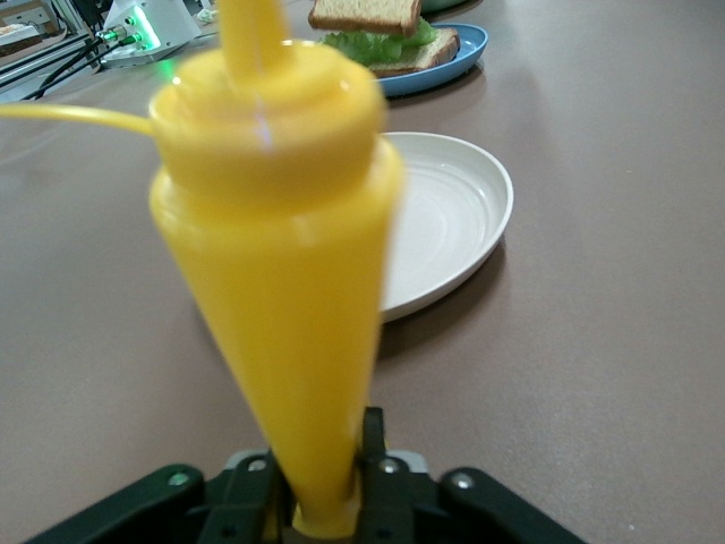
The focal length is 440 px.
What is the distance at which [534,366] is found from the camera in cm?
19.0

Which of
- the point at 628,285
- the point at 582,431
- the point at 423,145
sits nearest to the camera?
the point at 582,431

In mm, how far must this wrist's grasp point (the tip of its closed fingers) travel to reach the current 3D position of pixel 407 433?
32

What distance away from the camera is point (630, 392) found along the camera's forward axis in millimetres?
172

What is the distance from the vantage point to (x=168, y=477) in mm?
109

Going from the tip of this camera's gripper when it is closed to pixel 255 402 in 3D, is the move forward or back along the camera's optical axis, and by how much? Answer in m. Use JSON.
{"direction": "back", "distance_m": 0.063}

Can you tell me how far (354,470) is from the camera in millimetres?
125

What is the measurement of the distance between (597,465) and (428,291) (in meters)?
0.091

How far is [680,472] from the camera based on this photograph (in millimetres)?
148

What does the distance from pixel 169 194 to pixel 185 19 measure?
106.3 cm

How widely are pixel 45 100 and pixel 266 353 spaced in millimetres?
996

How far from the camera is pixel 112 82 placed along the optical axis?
0.820 meters

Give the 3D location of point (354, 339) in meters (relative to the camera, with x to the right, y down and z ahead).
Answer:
(-0.003, 0.015, 0.099)

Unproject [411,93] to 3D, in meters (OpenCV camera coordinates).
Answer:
(0.050, -0.194, 0.469)

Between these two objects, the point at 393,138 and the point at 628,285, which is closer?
the point at 628,285

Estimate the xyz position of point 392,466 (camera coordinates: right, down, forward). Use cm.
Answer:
(0.7, 5.2, 11.7)

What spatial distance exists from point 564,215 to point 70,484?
0.290 meters

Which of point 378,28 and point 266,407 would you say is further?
point 378,28

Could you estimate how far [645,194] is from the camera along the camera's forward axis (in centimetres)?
26.4

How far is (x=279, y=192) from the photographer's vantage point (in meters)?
0.079

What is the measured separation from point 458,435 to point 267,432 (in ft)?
0.305

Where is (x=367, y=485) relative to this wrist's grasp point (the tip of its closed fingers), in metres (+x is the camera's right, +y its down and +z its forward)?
(0.011, -0.007, -0.055)

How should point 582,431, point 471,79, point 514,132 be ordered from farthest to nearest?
point 471,79
point 514,132
point 582,431

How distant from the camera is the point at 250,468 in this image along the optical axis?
0.116 meters

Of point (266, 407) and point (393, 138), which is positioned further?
point (393, 138)

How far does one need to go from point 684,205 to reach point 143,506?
0.963ft

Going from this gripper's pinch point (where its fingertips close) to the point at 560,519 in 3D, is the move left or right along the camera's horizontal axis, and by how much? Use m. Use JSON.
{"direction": "right", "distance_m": 0.076}
